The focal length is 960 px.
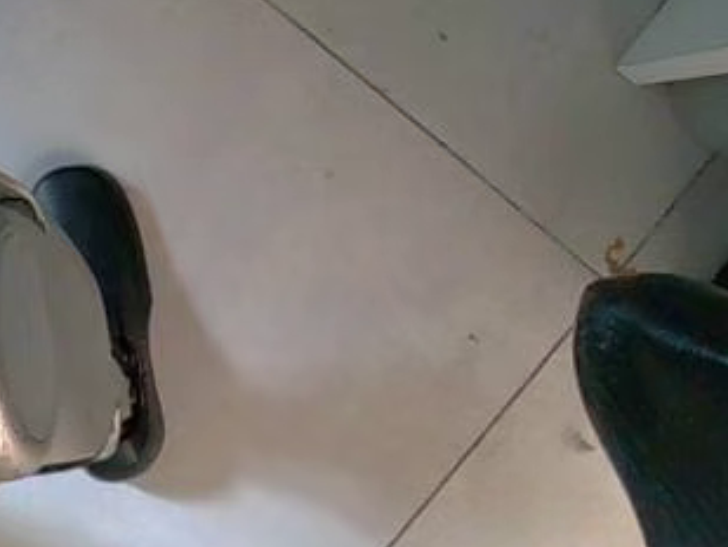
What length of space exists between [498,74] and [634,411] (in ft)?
1.717

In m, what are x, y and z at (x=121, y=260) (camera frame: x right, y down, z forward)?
(-0.148, -0.007, 0.563)

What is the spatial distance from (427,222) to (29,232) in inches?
14.02

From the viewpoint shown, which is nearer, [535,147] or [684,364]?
[684,364]

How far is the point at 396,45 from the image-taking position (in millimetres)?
584

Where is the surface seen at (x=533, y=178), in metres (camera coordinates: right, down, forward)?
(0.103, -0.060, 0.612)

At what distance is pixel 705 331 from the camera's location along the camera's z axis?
0.084 meters

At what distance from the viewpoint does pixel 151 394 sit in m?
0.589

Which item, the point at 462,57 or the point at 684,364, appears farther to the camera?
the point at 462,57

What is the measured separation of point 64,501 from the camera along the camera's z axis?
59.8 centimetres

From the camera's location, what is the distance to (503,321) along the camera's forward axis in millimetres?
624

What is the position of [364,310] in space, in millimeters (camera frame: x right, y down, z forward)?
(-2, 23, 609)

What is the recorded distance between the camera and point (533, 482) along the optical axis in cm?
64.5

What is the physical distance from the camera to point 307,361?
1.999 feet

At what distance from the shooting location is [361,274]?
0.605m

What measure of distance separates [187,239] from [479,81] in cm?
20.5

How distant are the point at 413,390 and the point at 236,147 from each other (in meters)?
0.191

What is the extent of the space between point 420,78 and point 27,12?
24.4cm

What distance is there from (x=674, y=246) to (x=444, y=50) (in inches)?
7.58

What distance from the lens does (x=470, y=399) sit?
0.629 m

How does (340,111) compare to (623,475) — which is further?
(340,111)
